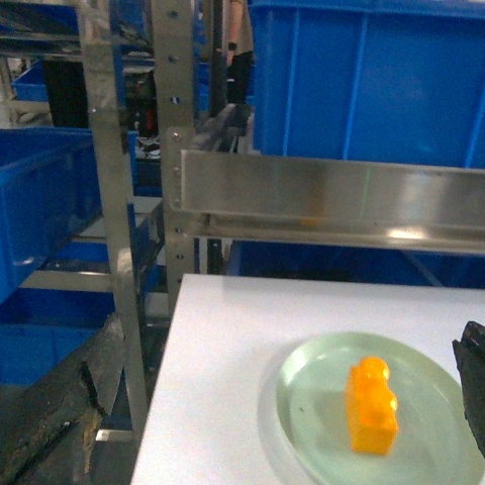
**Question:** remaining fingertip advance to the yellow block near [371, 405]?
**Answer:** 138 mm

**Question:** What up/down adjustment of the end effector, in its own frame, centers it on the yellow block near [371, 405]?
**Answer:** 198 mm down

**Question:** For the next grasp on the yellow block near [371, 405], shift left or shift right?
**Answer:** right

